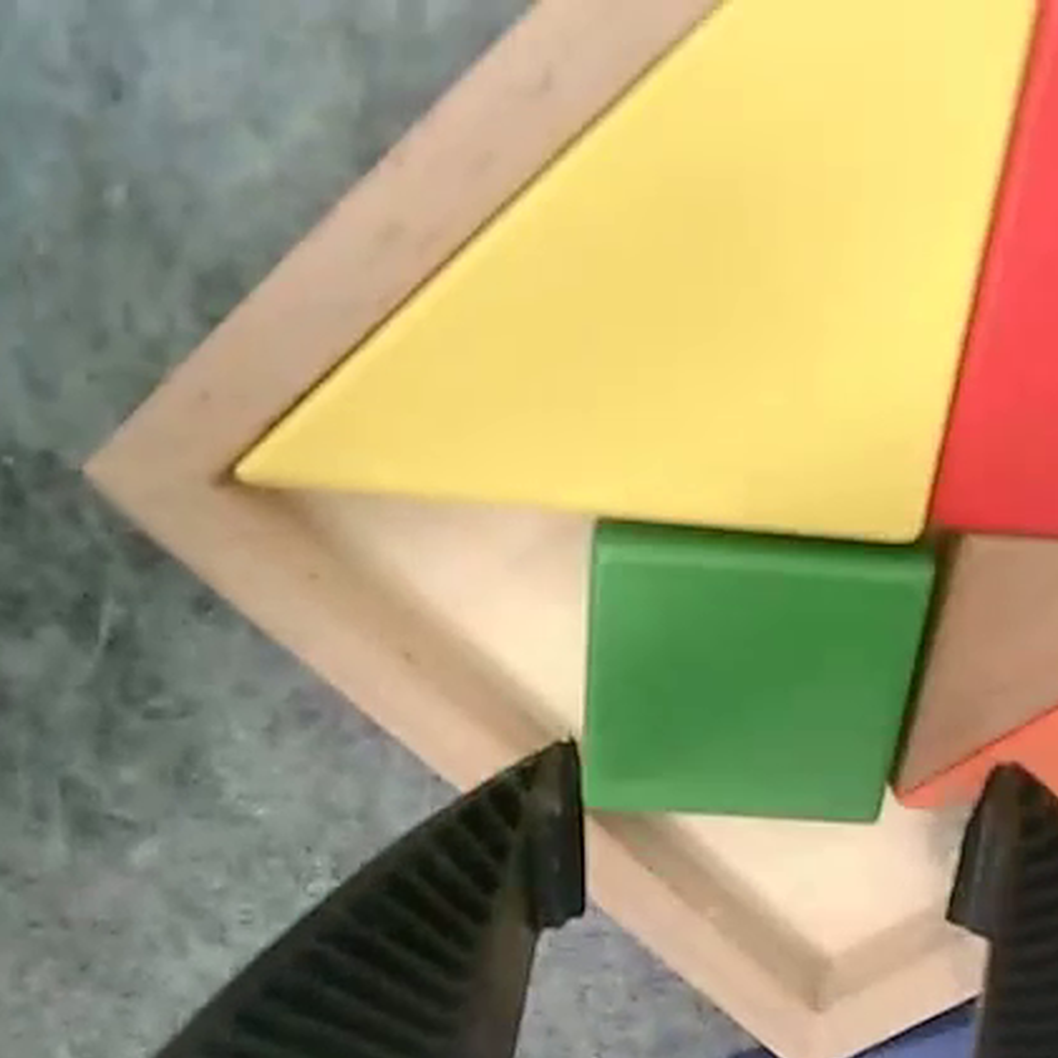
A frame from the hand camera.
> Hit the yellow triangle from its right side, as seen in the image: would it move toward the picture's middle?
yes
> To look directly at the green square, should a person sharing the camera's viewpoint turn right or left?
right
